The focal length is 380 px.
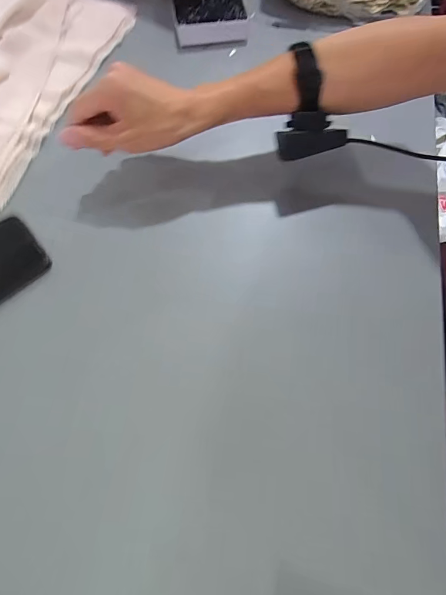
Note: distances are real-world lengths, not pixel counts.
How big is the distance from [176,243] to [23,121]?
0.235 m

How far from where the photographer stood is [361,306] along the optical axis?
17.15 inches

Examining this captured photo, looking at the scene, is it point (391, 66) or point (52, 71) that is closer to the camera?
point (391, 66)

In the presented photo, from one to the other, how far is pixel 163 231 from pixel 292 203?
0.484ft

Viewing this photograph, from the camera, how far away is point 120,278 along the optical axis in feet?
1.449

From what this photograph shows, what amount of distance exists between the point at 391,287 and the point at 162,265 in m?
0.261

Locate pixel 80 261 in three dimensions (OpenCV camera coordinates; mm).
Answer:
(-150, -44, 427)

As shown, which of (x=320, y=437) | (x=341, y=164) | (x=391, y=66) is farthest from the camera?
(x=320, y=437)

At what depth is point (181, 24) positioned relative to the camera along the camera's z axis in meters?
0.450

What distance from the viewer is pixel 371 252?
41.5 cm

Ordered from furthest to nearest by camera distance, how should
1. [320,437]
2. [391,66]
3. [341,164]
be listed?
1. [320,437]
2. [341,164]
3. [391,66]

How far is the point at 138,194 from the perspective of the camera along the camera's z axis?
0.416 meters

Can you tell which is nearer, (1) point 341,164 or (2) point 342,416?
(1) point 341,164

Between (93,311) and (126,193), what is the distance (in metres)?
0.132

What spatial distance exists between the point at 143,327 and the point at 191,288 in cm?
6.7

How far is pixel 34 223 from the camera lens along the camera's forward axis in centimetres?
41.0

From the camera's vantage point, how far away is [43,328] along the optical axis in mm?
428

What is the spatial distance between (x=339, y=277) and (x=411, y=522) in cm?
23.2

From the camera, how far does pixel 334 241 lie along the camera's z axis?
41.7 centimetres

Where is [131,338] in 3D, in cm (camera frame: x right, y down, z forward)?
(-9.8, 3.9, 45.3)

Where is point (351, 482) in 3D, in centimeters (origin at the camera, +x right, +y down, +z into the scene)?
(12.8, 17.3, 40.2)

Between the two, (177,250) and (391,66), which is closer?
(391,66)

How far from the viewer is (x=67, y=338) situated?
1.431 feet
